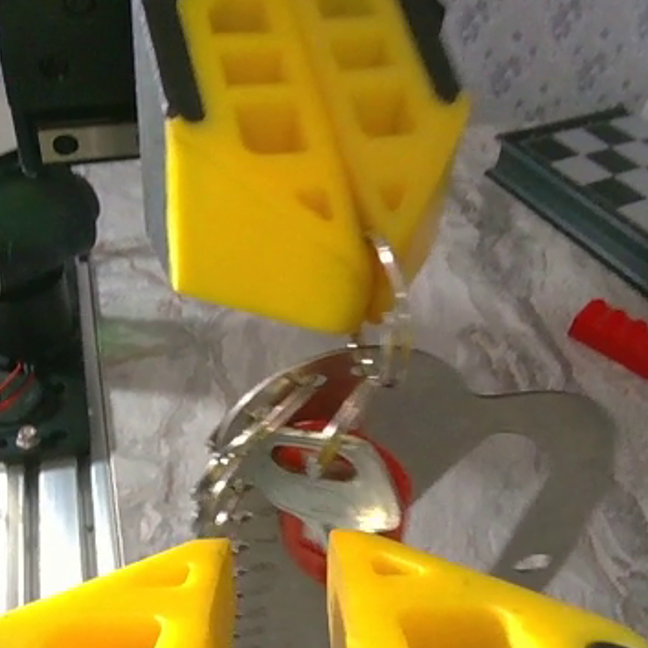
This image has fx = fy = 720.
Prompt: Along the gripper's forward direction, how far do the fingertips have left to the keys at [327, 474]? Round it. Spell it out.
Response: two centimetres

